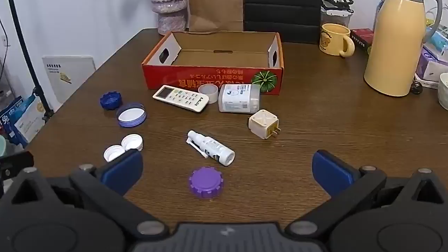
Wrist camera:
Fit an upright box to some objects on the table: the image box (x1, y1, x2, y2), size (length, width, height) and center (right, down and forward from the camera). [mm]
purple bottle cap: [189, 167, 224, 198], [51, 44, 19], [-28, 92, 403] mm
white tube bottle: [187, 130, 235, 166], [98, 24, 28], [-27, 40, 455] mm

